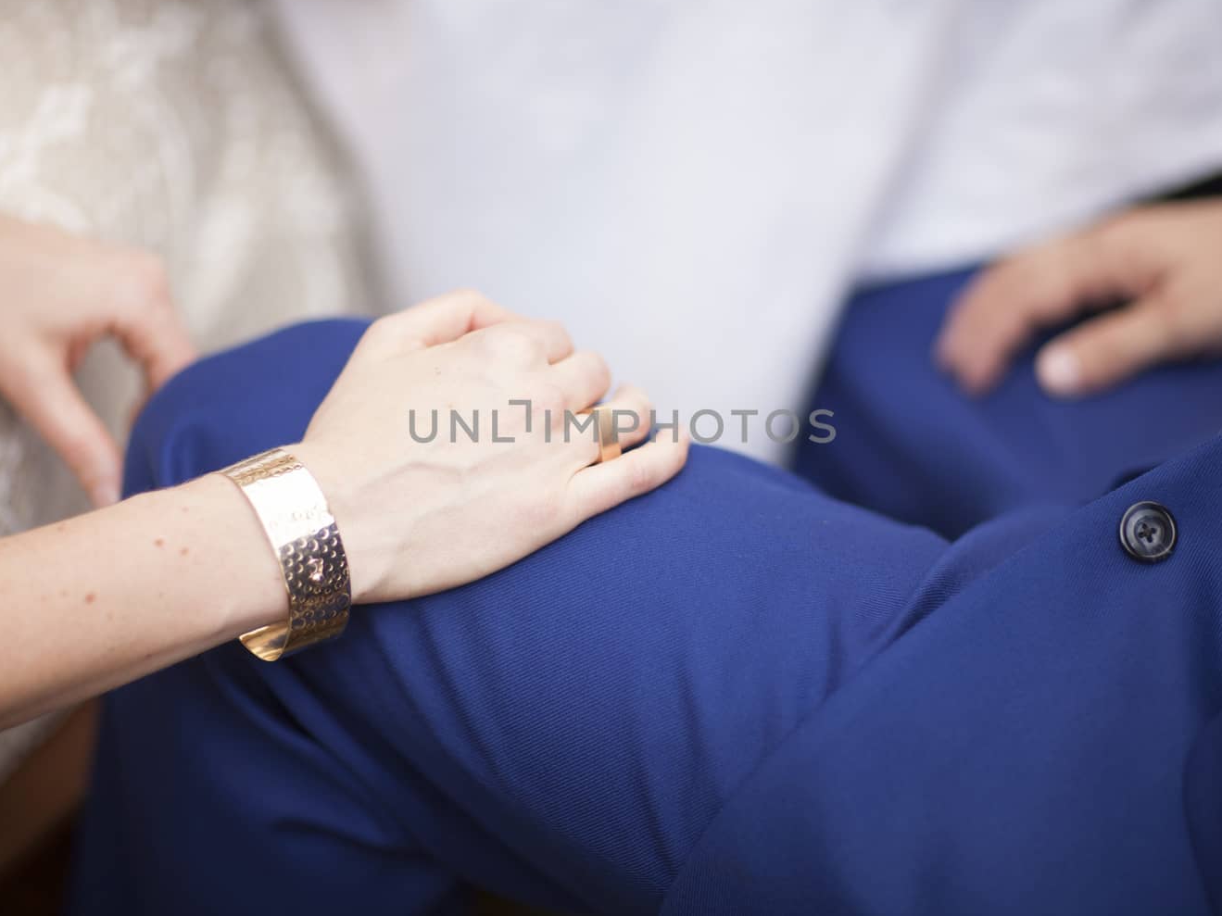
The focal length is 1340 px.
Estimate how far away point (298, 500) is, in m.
0.37
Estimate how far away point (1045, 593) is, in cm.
36.1
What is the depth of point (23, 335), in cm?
43.6
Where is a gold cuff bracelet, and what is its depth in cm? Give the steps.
Position in the image: (296, 552)
Endpoints: (277, 449), (312, 644)
Size in pixels = sqrt((312 - 277)**2 + (644 - 449)**2) = 198 px
True size ~ 5.5 cm
Depth = focal length * true size / size in pixels = 1340 * 5.5 / 198 = 37.2 cm
